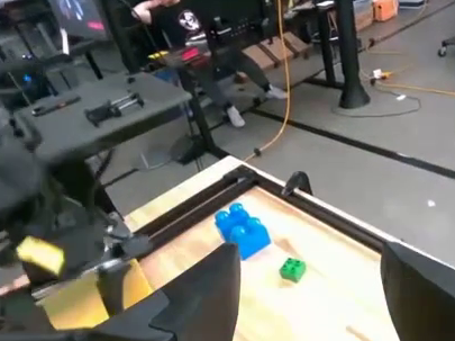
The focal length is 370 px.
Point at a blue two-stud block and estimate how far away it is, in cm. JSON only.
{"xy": [243, 231], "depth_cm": 65.0}
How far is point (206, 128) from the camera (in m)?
2.940
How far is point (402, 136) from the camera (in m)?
2.590
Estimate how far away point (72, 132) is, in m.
1.035
